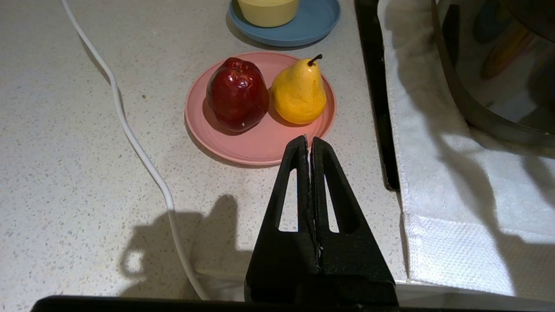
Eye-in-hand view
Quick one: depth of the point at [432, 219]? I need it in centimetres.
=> Estimated at 31.9 centimetres.
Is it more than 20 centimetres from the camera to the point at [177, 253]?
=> Yes
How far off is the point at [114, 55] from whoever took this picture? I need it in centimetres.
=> Looks like 45.6 centimetres.
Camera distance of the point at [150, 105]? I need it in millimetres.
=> Depth: 401 millimetres.
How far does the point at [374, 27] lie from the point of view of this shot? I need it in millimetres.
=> 499 millimetres or so.
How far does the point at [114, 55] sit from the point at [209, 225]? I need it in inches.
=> Just about 13.5 inches.
